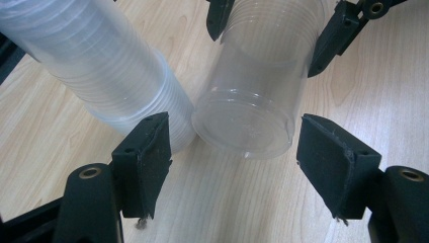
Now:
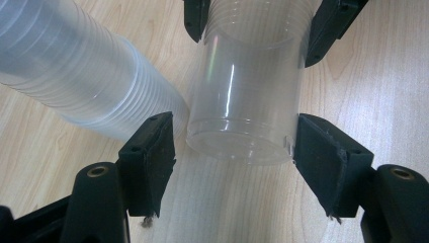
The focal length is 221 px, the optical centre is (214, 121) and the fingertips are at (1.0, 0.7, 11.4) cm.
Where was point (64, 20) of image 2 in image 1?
[105, 16]
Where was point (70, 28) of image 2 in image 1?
[109, 24]
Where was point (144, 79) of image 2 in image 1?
[168, 87]
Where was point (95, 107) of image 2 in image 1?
[122, 108]
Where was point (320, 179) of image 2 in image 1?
[325, 181]
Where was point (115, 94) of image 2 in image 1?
[143, 99]
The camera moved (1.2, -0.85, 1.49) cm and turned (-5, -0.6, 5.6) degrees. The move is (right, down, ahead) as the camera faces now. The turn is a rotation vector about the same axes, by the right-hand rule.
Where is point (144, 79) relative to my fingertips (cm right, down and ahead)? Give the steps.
Same point in image 1: (168, 87)
Lens distortion: small
Without the rotation = (168, 87) rotated by (5, 0.6, -5.6) degrees = (166, 72)
Disparity in x = 166 - 144 = 22 px
Pixels from centre = 166 - 214 = -48 px
Depth = (focal length * move right - pixels from centre * move ahead) / disparity = (221 * 1.2 - (-48) * 1.49) / 22 = (265.2 - (-71.52)) / 22 = 336.72 / 22 = 15.3 cm
Right of the camera = (x - centre x) * depth / focal length = (144 - 214) * 15.3 / 221 = -4.8 cm
Down from the camera = (y - centre y) * depth / focal length = (79 - 121) * 15.3 / 221 = -2.9 cm
Offset = (right, down, depth) - fingertips = (-4.8, -2.9, 15.3) - (1.0, 0.7, 11.4) = (-5.8, -3.6, 3.9) cm
Would closing now pinch that exact spot? no
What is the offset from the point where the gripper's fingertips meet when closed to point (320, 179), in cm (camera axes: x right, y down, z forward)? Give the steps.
Same point in image 1: (325, 181)
Lens distortion: small
Without the rotation = (325, 181) rotated by (5, 0.6, -5.6) degrees = (330, 150)
Disparity in y = 150 - 179 = -29 px
Pixels from centre = 150 - 121 = 29 px
Depth = (focal length * move down - pixels from centre * move ahead) / disparity = (221 * (-0.85) - 29 * 1.49) / (-29) = (-187.85 - 43.21) / (-29) = -231.06 / (-29) = 8.0 cm
Right of the camera = (x - centre x) * depth / focal length = (320 - 214) * 8.0 / 221 = 3.8 cm
Down from the camera = (y - centre y) * depth / focal length = (179 - 121) * 8.0 / 221 = 2.1 cm
Offset = (right, down, depth) - fingertips = (3.8, 2.1, 8.0) - (1.0, 0.7, 11.4) = (2.8, 1.4, -3.4) cm
Would closing now pinch that exact spot? maybe
